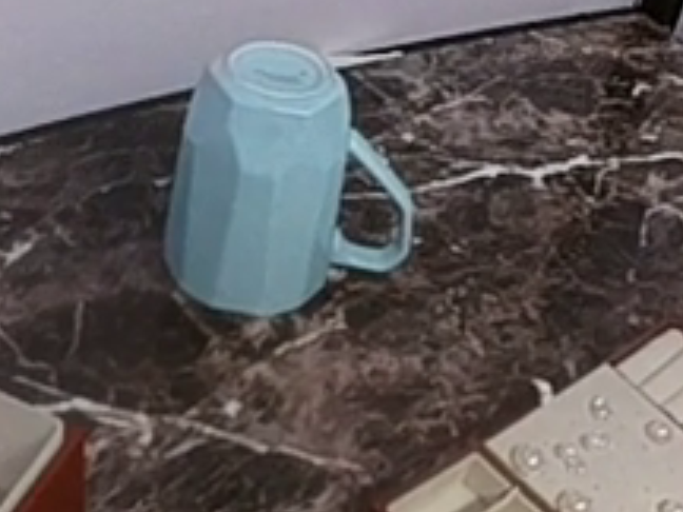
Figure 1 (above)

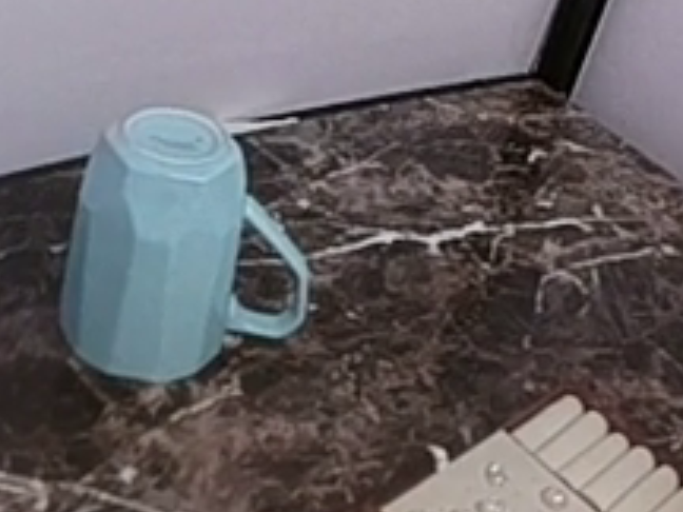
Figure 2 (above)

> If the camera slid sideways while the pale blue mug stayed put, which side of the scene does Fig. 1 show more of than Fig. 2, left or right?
Left.
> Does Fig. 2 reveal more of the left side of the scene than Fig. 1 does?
No.
